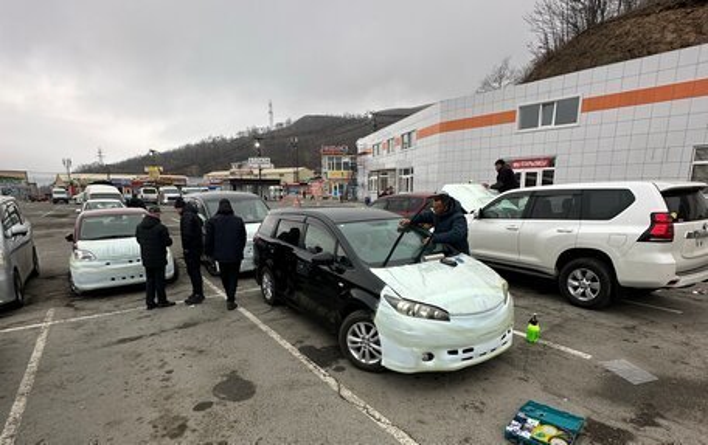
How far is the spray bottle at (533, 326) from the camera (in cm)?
405.1
